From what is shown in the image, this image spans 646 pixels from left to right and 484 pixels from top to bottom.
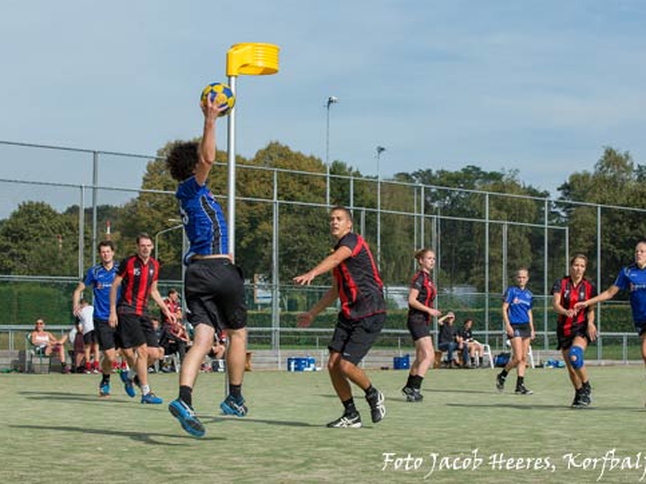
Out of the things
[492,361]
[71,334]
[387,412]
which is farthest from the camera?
[492,361]

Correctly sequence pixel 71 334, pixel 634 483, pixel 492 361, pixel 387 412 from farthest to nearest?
1. pixel 492 361
2. pixel 71 334
3. pixel 387 412
4. pixel 634 483

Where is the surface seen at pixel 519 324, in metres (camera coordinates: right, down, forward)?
(2.95, 1.23, 17.77)

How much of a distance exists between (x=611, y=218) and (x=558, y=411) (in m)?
41.4

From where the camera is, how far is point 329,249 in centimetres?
3453

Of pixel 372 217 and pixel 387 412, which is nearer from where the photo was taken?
pixel 387 412

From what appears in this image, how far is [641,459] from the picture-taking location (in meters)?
7.68

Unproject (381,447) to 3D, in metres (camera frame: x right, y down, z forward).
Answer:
(0.41, 1.44, 8.32)

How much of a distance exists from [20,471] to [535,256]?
31.8 meters

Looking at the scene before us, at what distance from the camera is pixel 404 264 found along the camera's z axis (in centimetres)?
3414

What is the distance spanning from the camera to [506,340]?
34.0 meters

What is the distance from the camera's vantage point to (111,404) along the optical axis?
13.4 metres

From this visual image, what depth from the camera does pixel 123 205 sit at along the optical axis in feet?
88.2

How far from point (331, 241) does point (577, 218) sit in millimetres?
12745

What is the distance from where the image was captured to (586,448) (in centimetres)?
836

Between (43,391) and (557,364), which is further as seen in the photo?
(557,364)

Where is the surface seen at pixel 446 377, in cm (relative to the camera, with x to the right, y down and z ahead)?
(236, 261, 2274)

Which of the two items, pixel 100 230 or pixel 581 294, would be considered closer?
pixel 581 294

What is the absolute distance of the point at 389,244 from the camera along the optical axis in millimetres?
34139

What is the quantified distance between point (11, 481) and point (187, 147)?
3335 mm

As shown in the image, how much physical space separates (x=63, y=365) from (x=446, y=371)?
864 cm

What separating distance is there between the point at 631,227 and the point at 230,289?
45.6 m

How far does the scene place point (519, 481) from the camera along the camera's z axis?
6533mm
